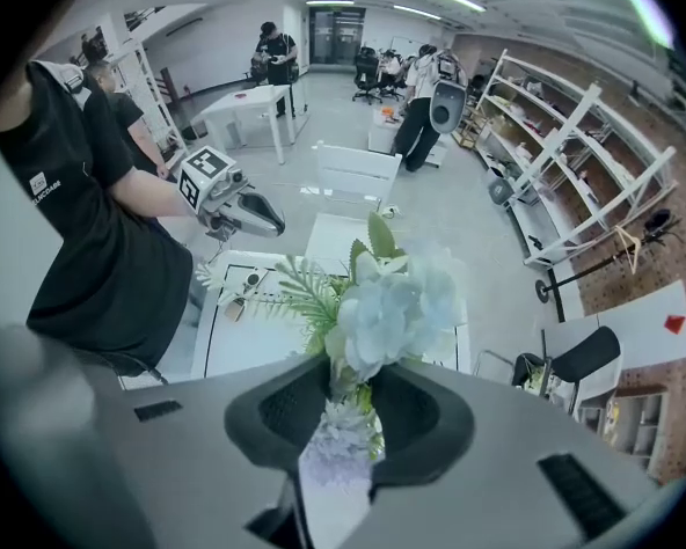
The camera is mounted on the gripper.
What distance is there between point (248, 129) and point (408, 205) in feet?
9.5 feet

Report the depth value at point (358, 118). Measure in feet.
7.8 feet

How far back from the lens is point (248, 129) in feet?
7.3 feet

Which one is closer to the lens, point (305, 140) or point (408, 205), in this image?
point (408, 205)

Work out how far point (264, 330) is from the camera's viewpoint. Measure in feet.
1.4 feet

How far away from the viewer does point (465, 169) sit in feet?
6.5 feet

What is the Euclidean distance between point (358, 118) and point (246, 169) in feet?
6.9 feet

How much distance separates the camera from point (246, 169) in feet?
5.9 feet

